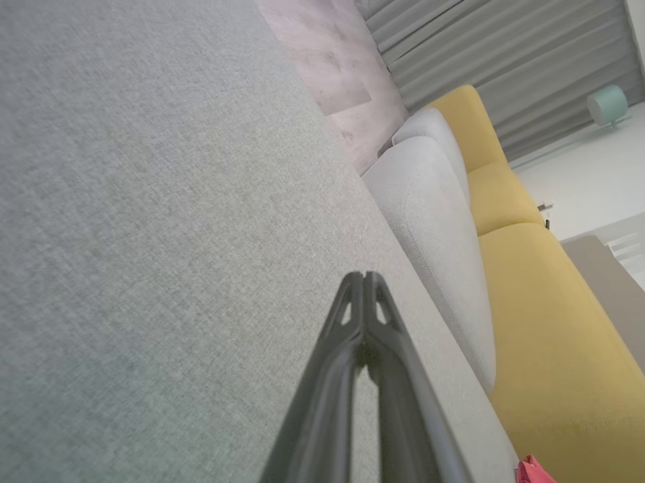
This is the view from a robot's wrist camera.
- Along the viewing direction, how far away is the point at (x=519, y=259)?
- About 1258 mm.
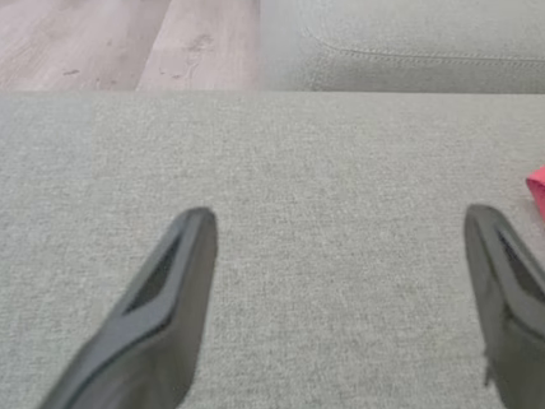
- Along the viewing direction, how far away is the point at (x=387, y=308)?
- About 227 mm.
